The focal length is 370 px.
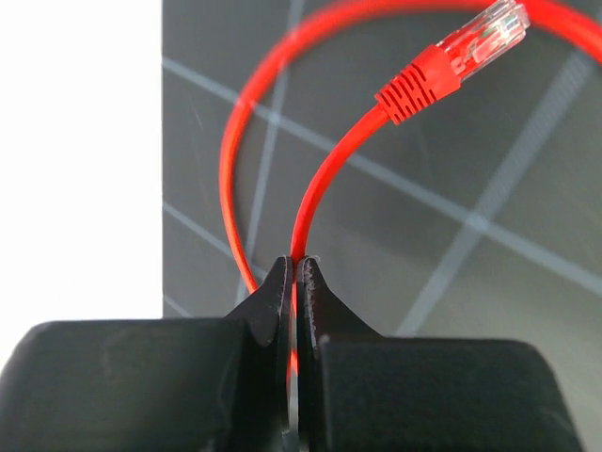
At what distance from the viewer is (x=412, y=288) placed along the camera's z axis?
0.182 m

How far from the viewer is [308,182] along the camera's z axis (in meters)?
0.192

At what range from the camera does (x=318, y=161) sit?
0.602 ft

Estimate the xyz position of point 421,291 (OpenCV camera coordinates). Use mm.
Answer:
(58, 32, 180)

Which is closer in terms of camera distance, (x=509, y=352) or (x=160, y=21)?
(x=509, y=352)

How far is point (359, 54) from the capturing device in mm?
151

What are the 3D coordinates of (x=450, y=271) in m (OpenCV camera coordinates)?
(0.067, 0.021, 0.167)

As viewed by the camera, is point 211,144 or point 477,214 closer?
point 477,214

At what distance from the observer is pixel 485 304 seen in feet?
0.536

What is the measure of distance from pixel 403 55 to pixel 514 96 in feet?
0.141

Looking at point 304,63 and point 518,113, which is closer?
point 518,113

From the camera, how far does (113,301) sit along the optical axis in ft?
1.032

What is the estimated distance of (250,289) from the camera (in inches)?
9.66

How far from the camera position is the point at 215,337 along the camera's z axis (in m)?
0.034

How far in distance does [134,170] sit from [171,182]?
3.1 centimetres

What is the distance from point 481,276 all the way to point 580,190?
0.051 m

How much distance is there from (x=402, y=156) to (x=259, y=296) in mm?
93

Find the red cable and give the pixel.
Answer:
(320, 187)
